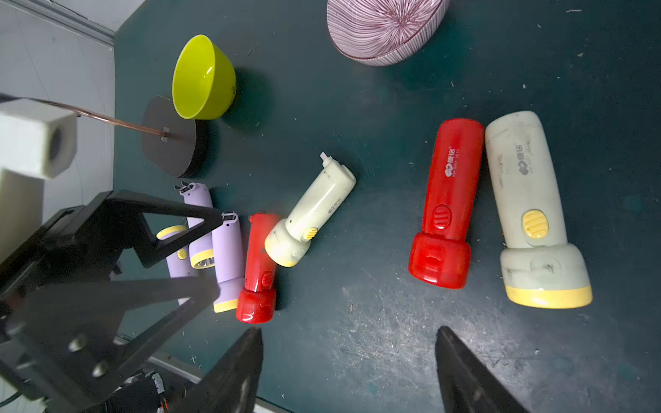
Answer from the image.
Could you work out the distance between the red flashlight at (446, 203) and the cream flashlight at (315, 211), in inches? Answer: 5.1 in
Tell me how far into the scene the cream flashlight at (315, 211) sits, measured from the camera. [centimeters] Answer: 25.9 cm
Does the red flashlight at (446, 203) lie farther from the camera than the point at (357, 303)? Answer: Nope
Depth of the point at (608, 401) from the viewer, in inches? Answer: 6.2 in
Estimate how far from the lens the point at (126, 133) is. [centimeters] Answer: 64.6 cm
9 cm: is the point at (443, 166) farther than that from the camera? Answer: Yep
